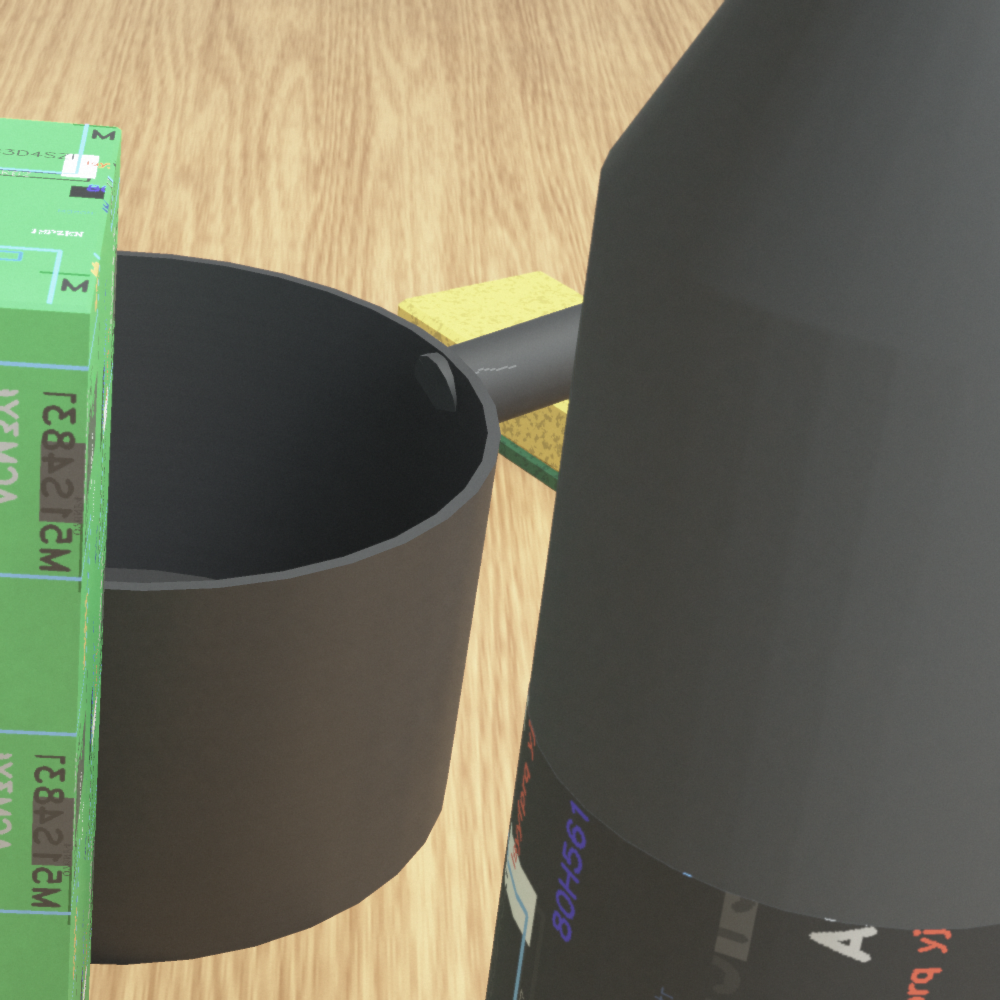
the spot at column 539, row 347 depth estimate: 58.2 centimetres
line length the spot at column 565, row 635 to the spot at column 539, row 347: 27.6 centimetres
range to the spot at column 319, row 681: 49.3 centimetres
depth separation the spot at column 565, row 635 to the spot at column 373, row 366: 28.8 centimetres
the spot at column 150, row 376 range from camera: 62.3 centimetres
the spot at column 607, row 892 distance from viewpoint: 31.2 centimetres
